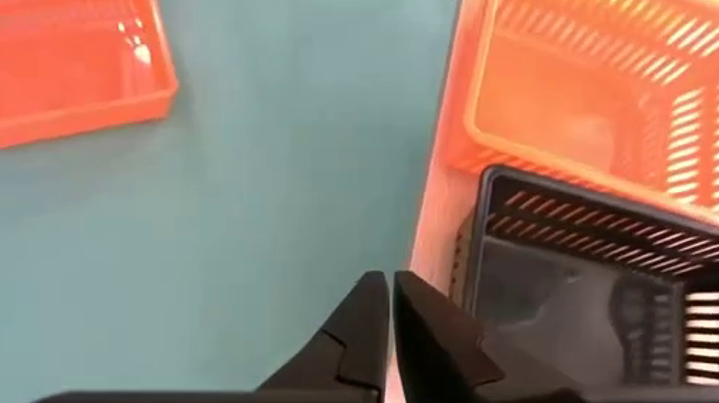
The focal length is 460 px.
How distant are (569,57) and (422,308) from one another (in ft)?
0.858

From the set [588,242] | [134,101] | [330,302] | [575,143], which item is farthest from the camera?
[330,302]

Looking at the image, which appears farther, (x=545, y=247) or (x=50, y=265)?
(x=50, y=265)

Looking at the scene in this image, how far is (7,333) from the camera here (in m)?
0.304

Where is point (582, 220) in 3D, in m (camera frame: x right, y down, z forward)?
(0.102, 0.009, 0.211)

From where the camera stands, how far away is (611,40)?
0.915 ft

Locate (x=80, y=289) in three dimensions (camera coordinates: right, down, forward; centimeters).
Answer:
(-19.7, 6.3, 32.1)

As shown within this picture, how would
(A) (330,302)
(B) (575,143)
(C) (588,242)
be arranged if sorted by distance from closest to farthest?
(C) (588,242)
(B) (575,143)
(A) (330,302)

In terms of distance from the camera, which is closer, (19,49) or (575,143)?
(575,143)

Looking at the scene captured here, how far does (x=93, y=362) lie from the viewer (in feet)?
1.017

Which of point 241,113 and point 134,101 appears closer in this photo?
point 134,101

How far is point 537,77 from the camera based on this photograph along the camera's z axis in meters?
0.282

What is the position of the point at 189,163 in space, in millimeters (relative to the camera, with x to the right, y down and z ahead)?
(-133, -30, 360)

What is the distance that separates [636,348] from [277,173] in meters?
0.268

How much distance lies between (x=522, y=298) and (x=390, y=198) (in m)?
0.171

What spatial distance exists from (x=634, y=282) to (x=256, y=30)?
0.338 m

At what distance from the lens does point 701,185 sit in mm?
257

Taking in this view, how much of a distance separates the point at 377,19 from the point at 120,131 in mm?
240

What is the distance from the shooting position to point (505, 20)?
0.278 m

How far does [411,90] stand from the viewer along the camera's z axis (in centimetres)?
41.6

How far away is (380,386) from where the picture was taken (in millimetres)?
60

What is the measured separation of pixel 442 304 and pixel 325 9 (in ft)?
1.263

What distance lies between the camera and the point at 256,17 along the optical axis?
40.1 cm
